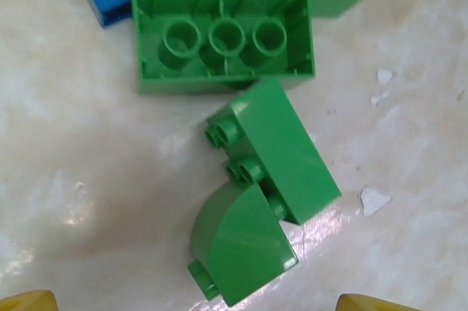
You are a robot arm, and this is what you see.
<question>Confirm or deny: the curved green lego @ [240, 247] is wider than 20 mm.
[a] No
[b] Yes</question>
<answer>[b] Yes</answer>
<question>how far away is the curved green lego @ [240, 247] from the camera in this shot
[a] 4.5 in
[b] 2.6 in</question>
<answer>[a] 4.5 in</answer>
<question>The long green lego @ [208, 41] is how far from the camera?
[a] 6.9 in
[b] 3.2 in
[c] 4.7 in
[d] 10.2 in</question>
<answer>[c] 4.7 in</answer>
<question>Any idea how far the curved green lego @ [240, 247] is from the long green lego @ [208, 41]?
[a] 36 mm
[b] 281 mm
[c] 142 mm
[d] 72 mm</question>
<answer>[d] 72 mm</answer>
